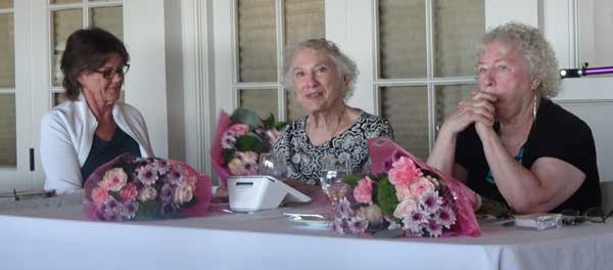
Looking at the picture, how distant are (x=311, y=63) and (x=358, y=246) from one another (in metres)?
1.36

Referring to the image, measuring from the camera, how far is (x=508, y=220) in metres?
2.12

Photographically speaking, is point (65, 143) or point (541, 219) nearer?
point (541, 219)

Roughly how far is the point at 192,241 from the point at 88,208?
0.43 m

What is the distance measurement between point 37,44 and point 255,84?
1.22m

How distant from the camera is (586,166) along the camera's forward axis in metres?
2.53

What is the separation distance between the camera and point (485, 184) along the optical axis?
271 cm

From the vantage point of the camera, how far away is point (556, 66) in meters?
2.67

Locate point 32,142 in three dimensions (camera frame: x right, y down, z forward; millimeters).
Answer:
(-1365, 38, 4844)

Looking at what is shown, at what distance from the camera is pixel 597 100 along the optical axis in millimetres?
3418

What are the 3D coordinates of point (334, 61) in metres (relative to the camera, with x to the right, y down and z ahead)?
(0.09, -0.24, 3.20)

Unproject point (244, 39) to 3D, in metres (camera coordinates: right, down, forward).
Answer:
(-0.28, -0.43, 4.39)

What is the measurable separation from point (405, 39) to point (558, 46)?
69 centimetres

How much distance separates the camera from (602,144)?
3457 millimetres

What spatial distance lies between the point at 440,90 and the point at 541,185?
1508 mm

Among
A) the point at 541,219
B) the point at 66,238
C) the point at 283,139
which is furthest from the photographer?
the point at 283,139

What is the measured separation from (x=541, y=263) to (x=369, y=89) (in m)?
2.29

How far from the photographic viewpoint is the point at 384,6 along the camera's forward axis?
158 inches

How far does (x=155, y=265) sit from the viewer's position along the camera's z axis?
220cm

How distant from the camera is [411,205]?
1.88 metres

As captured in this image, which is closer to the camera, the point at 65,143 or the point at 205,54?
the point at 65,143

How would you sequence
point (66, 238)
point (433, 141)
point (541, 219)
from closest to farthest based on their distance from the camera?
1. point (541, 219)
2. point (66, 238)
3. point (433, 141)

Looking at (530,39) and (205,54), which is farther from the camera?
(205,54)
